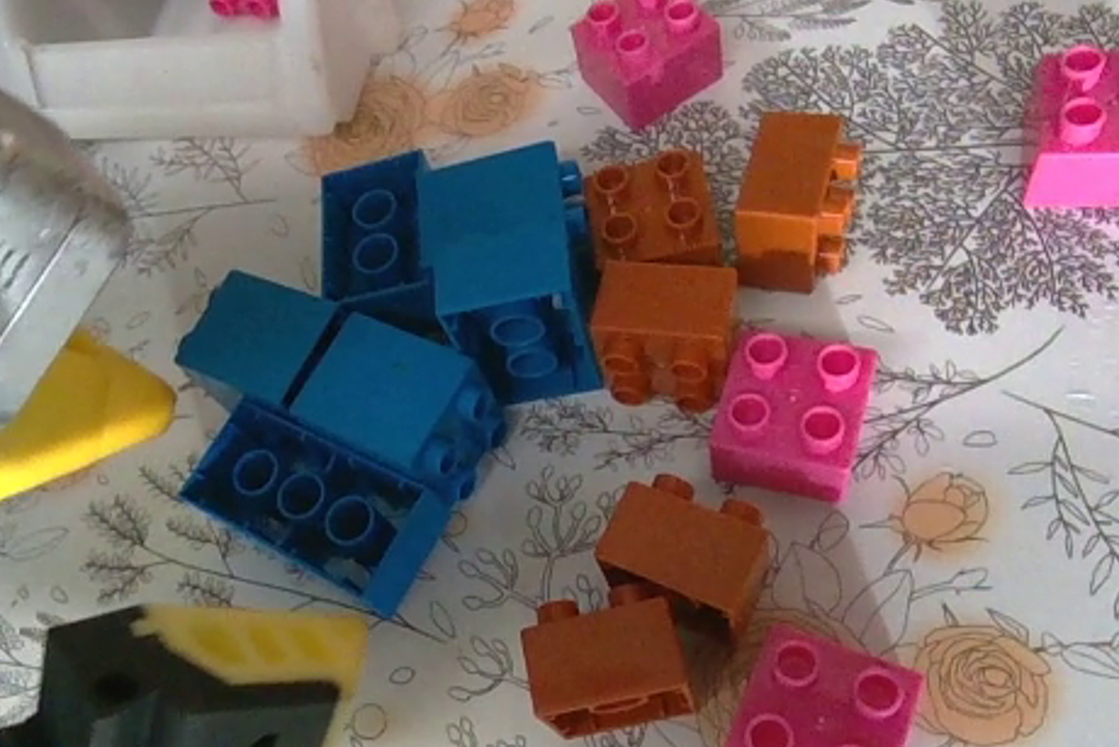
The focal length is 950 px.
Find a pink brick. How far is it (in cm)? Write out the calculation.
Pixel: (1110, 113)
Opposite edges: (1110, 52), (1110, 205)
Apparent size = 205 − 52 = 153 px
Actual size ≈ 3.6 cm
Depth = focal length × actual size / apparent size = 950 × 3.6 / 153 = 22.4 cm
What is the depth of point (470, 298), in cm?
21.7
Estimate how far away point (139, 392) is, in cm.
24.8
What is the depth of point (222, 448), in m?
0.255
